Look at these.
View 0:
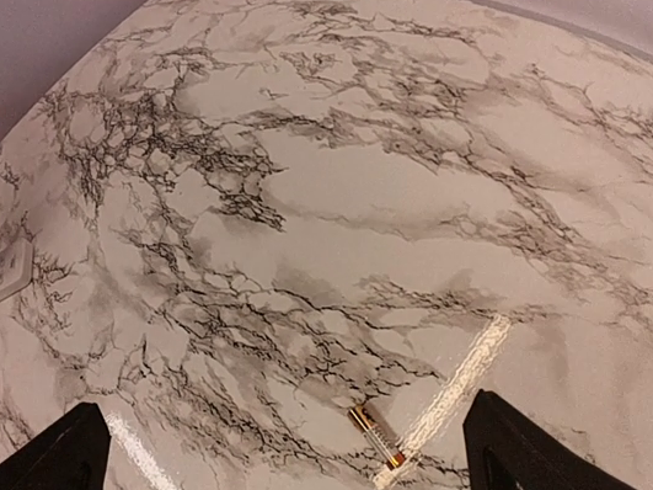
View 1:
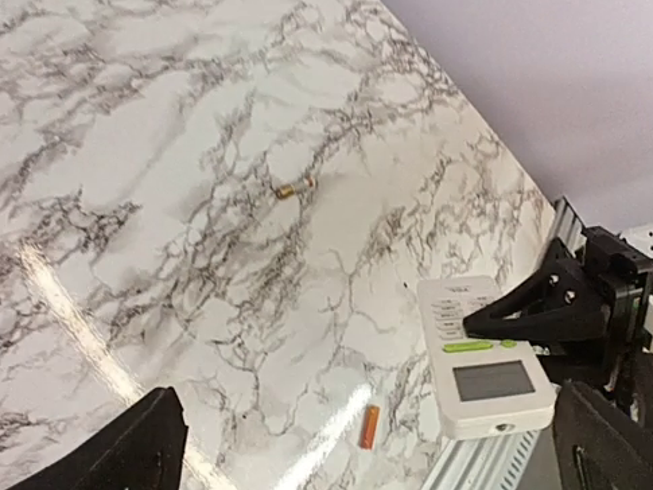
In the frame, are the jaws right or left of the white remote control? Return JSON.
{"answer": "left"}
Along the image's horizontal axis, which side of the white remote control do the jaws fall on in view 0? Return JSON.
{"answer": "right"}
